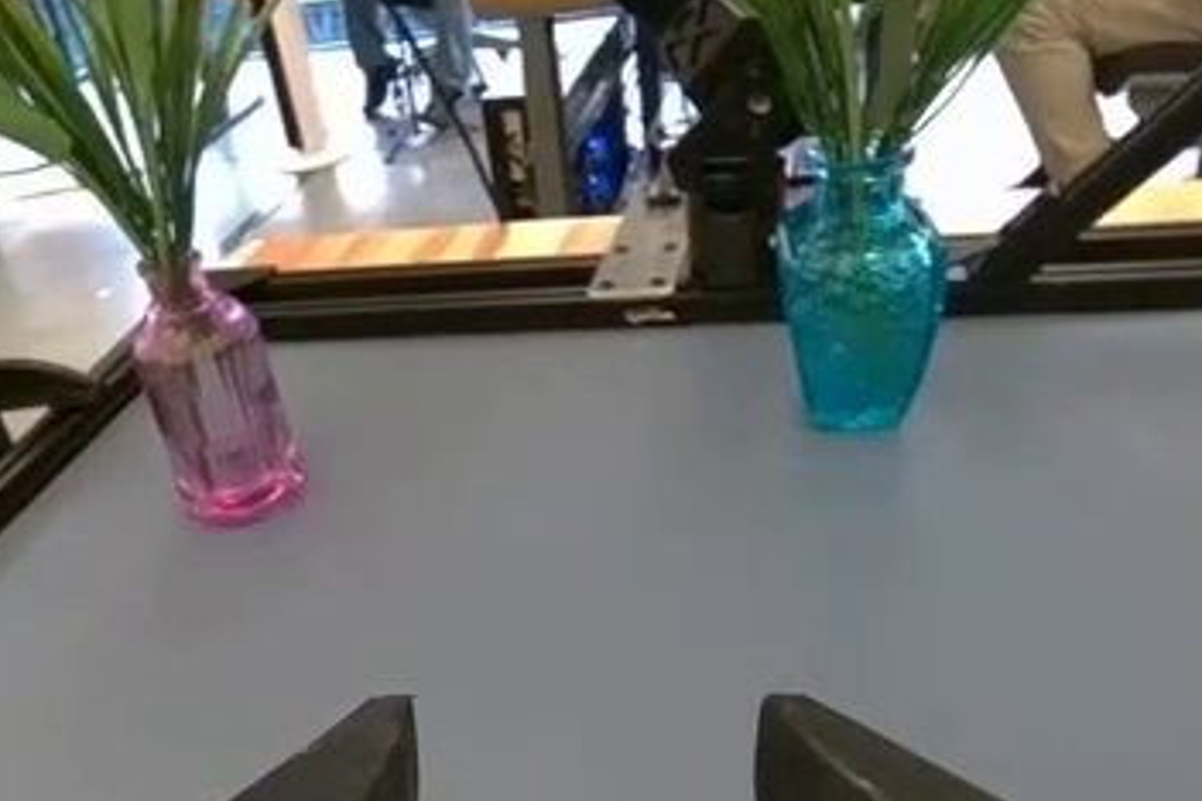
Prompt: Before I go further, how long is the blue vase? Answer in inches. Just the number.
Response: 4.7

Prompt: How wide should I open the fingers to get around the blue vase? Answer in inches. Just the number.
Response: 2.6

Prompt: What distance separates the blue vase from the camera? Answer in inches. Just the number.
Response: 18.6

